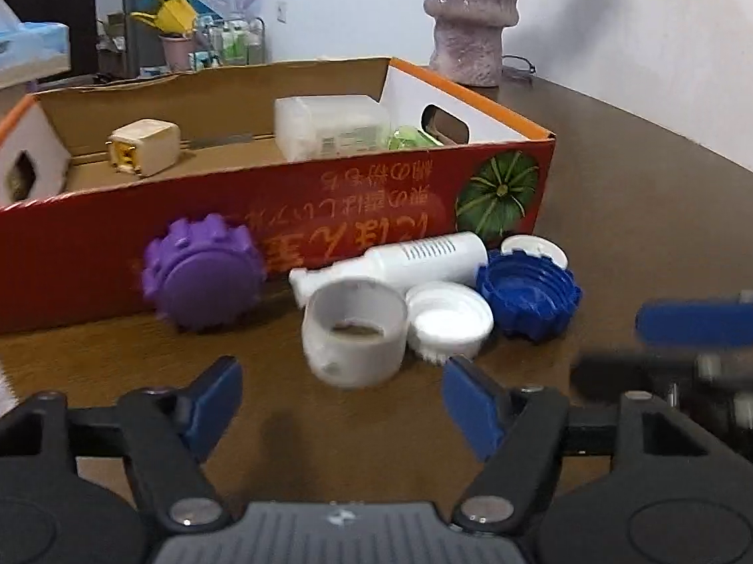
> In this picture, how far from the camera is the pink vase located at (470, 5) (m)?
~0.599 meters
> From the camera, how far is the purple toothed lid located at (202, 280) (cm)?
~20.3 centimeters
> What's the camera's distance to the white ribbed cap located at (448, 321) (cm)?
~21.3 centimeters
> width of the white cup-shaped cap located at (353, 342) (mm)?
~42 millimeters
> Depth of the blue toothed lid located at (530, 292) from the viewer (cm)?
~23.3 centimeters
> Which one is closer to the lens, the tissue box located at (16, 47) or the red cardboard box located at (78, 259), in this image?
The red cardboard box
